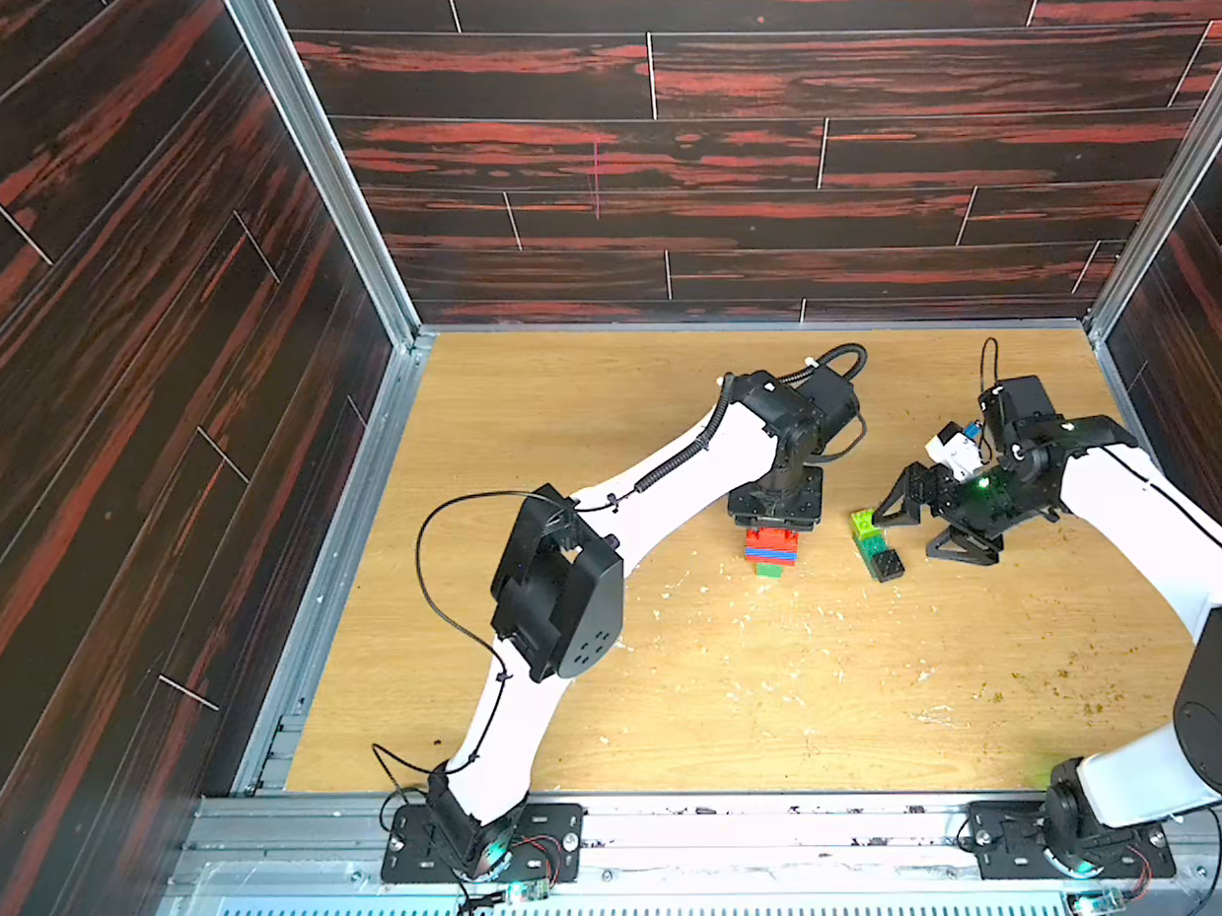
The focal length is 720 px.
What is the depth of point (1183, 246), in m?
1.053
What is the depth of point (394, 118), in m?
0.963
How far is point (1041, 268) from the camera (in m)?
1.174
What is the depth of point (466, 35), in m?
0.867
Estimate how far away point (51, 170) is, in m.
0.603
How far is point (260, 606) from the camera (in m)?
0.883
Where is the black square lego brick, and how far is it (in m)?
(888, 564), 0.913 m
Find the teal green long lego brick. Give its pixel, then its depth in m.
(868, 546), 0.951 m
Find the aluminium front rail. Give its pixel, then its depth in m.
(246, 857), 0.742 m
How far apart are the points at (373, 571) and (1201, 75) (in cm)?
123.8
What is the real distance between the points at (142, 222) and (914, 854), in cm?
100.1
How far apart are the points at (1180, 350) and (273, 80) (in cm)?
126.7
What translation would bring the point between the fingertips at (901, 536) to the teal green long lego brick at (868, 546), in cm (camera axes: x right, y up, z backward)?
-1.6, -3.4, -11.0
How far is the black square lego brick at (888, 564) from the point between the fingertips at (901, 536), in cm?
8.8
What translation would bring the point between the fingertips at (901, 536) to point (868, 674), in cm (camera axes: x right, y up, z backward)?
-3.4, -17.0, -2.4
